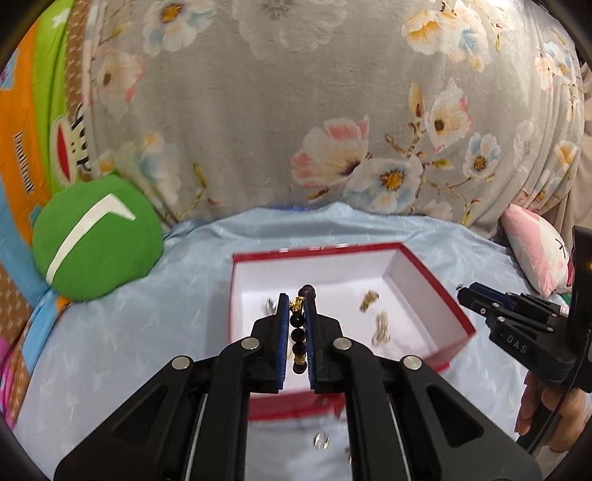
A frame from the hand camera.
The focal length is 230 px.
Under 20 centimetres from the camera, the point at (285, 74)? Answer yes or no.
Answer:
no
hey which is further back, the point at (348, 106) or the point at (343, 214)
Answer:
the point at (343, 214)
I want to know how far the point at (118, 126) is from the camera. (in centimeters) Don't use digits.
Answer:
thirty-six centimetres
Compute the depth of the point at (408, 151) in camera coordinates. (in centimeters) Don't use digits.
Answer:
forty-eight centimetres
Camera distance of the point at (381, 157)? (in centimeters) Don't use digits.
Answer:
forty-nine centimetres
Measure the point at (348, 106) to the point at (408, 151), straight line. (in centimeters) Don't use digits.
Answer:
nineteen centimetres
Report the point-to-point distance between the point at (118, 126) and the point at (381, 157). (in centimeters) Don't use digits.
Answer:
sixty-four centimetres
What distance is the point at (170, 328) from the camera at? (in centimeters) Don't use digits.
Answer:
thirty-two centimetres
